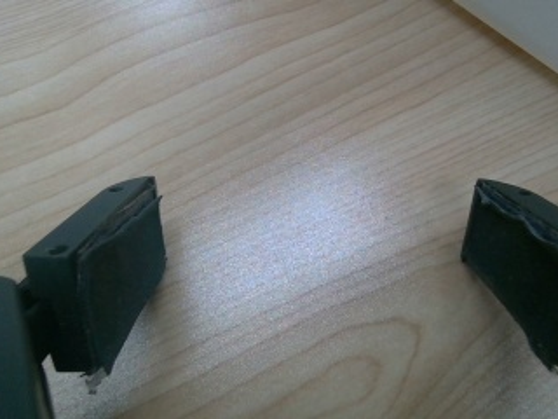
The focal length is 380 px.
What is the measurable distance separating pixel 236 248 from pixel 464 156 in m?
0.074

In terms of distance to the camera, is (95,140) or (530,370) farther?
(95,140)

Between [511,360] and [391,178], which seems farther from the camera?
[391,178]

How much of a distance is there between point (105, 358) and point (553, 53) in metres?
0.153

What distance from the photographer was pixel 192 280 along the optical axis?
9.9 cm

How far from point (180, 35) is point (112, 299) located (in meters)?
0.101

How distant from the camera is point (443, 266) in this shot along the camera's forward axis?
0.100 metres

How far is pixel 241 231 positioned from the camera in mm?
104

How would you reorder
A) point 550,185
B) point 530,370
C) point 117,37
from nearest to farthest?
point 530,370 → point 550,185 → point 117,37

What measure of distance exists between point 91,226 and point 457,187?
96 mm

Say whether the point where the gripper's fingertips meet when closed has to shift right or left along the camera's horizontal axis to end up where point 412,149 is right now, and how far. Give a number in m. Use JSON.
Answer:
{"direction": "right", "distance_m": 0.033}

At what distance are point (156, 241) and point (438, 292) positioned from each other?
0.235 ft

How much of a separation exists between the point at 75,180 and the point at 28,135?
24 millimetres

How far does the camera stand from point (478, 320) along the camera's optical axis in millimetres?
94

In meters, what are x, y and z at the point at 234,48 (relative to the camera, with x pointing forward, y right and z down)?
(0.132, -0.015, -0.056)

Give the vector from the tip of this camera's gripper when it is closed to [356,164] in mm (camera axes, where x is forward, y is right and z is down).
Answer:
(5, 15, -9)

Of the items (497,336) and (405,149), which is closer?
(497,336)

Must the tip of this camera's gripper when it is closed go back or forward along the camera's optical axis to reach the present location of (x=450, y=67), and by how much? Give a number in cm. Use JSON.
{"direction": "forward", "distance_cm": 2.2}

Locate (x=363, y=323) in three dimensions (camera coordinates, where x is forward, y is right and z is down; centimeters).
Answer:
(9.4, 2.1, 2.9)

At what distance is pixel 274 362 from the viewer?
0.090m

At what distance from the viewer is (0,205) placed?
0.107m

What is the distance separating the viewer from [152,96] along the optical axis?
0.123 metres

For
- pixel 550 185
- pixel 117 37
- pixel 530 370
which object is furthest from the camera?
pixel 117 37

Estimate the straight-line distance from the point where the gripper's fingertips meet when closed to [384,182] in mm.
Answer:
24

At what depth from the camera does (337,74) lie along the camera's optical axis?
12.8 centimetres

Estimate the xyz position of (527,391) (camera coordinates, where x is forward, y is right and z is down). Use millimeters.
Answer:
(87, 59, 43)

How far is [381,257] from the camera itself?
0.101m
